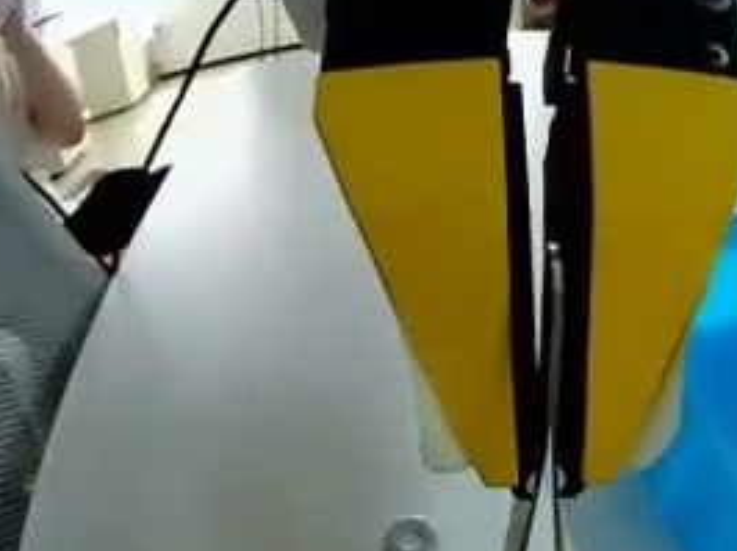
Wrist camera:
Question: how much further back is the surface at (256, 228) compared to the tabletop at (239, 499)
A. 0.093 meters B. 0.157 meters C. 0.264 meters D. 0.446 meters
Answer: B

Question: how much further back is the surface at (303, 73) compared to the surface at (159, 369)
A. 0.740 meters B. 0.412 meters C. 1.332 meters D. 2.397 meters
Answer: B

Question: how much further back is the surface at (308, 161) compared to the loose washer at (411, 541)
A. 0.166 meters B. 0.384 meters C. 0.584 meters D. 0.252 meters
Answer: D

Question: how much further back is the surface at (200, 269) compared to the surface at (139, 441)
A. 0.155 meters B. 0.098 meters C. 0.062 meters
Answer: B

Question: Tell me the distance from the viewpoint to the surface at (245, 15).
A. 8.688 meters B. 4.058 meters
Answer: B

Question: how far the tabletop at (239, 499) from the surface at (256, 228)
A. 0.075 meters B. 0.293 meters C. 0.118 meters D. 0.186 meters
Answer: D

